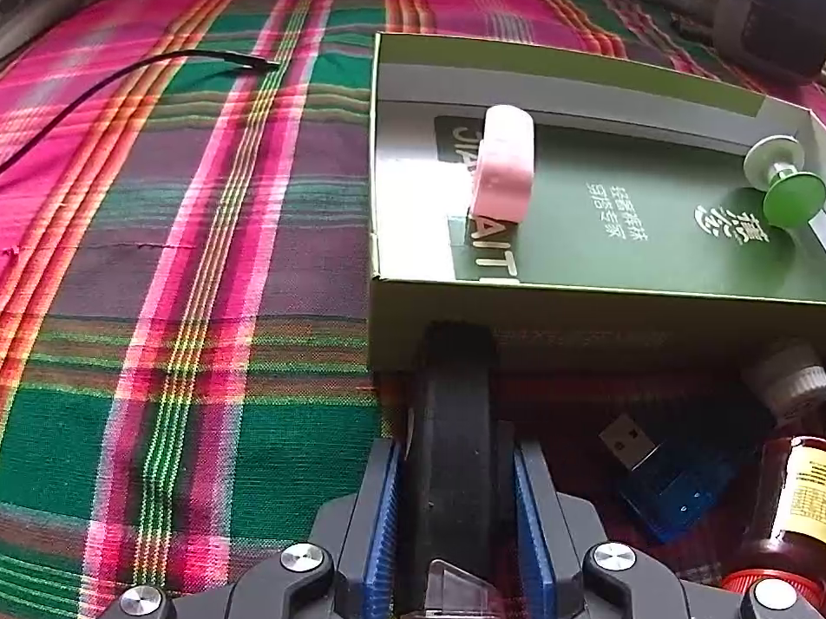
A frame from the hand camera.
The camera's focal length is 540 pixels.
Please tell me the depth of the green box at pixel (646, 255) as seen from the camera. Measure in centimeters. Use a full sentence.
In camera coordinates, the green box at pixel (646, 255) has a depth of 18.7cm.
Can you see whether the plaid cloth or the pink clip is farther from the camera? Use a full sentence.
Of the plaid cloth and the pink clip, the one with the larger depth is the pink clip.
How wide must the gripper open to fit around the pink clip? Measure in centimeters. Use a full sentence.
From the image, the width of the pink clip is estimated at 1.9cm.
